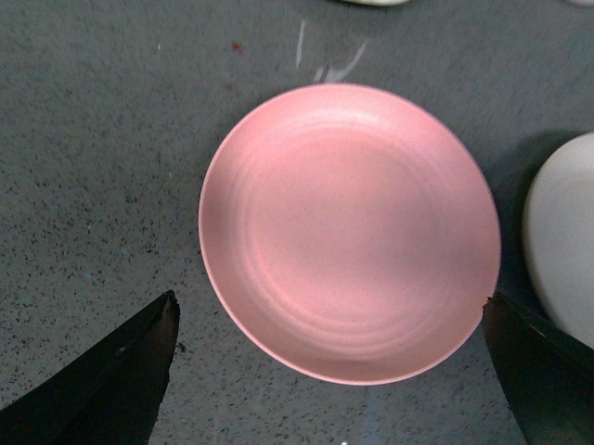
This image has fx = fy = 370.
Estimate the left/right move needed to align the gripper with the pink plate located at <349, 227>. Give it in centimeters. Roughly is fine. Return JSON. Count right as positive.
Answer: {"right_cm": 3}
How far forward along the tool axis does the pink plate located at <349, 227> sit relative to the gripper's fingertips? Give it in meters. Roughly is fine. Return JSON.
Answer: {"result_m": 0.17}
